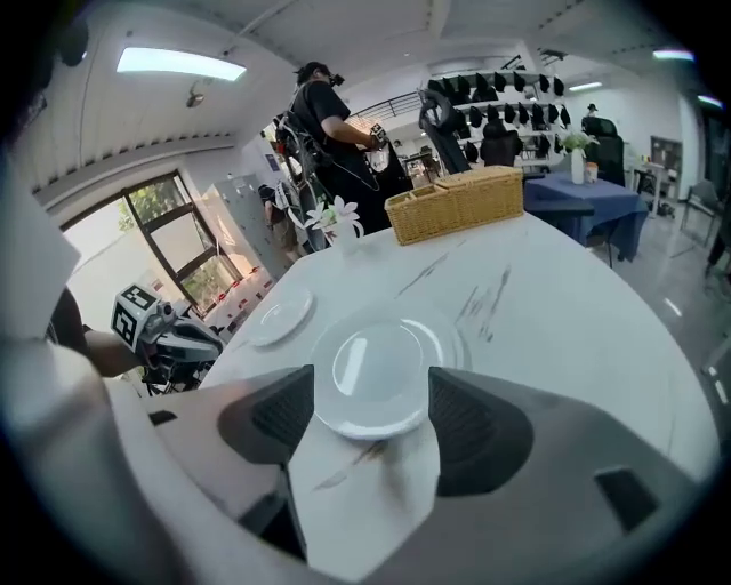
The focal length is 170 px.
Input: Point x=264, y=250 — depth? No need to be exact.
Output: approx. 241 centimeters
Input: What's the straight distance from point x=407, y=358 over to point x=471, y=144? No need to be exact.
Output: approx. 263 centimeters
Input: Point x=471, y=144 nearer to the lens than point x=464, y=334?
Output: nope
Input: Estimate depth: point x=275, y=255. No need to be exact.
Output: approx. 258 centimeters
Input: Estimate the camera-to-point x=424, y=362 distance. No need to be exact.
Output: approx. 16 centimeters
